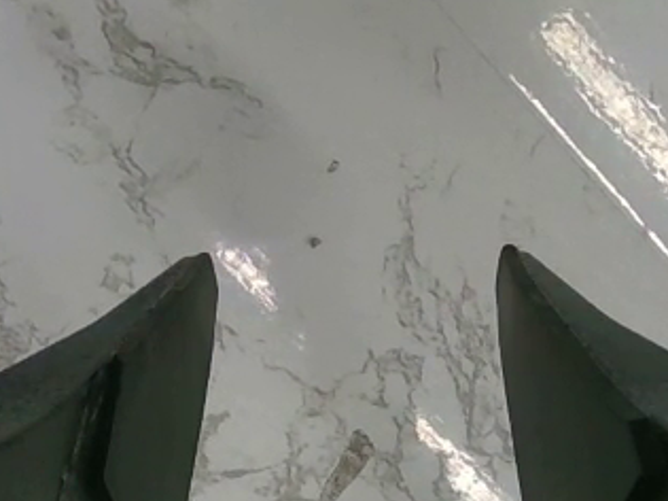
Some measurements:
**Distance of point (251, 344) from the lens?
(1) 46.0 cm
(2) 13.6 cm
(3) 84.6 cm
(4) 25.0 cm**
4

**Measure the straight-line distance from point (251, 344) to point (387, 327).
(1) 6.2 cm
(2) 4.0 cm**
2

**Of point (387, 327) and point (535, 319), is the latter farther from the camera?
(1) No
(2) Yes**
1

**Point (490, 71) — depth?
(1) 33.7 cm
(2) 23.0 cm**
2

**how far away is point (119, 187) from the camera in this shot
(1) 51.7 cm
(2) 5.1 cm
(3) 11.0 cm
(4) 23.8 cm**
4

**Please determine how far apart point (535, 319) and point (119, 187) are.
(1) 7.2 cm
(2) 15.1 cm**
2

